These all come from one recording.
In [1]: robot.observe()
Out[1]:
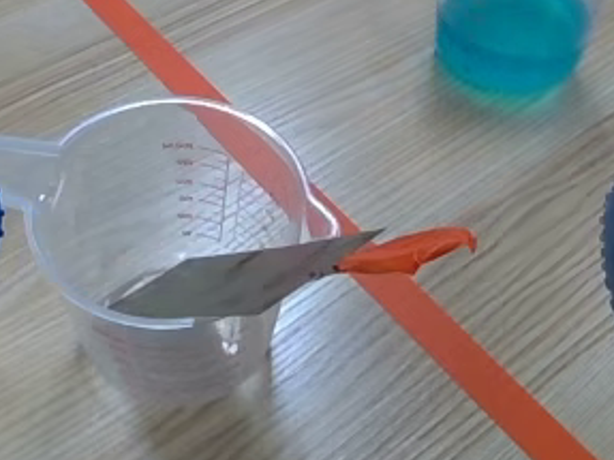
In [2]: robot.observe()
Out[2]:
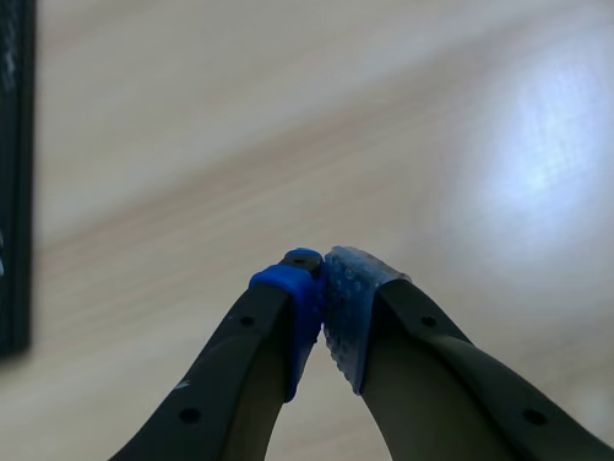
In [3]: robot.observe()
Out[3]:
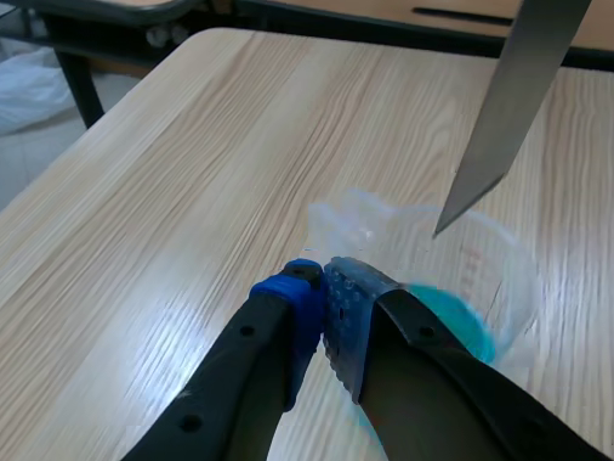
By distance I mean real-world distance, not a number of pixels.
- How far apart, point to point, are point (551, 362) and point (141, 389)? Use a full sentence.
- Between point (551, 362) and point (141, 389), the distance is 240 mm.
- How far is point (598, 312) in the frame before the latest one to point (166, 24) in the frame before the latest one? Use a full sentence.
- Going straight from point (598, 312) in the frame before the latest one to point (166, 24) in the frame before the latest one covers 304 mm.
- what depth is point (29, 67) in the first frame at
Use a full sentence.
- From the look of it, point (29, 67) in the first frame is 421 mm from the camera.
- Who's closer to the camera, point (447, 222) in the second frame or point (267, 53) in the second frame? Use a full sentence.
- In the depth comparison of point (447, 222) in the second frame and point (267, 53) in the second frame, the closer one is point (447, 222) in the second frame.
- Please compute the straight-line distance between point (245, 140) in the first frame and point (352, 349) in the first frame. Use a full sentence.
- The actual distance between point (245, 140) in the first frame and point (352, 349) in the first frame is close to 100 mm.
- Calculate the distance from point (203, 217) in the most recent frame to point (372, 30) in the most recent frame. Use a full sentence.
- A straight line from point (203, 217) in the most recent frame to point (372, 30) in the most recent frame would be 389 mm long.
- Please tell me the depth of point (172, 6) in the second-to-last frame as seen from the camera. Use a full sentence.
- The camera is separated from point (172, 6) in the second-to-last frame by 336 mm.
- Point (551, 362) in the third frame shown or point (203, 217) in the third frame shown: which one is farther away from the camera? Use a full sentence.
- Of the pair point (551, 362) in the third frame shown and point (203, 217) in the third frame shown, the one farther out is point (203, 217) in the third frame shown.
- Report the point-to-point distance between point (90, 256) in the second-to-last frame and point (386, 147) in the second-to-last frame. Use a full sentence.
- The distance from point (90, 256) in the second-to-last frame to point (386, 147) in the second-to-last frame is 164 mm.
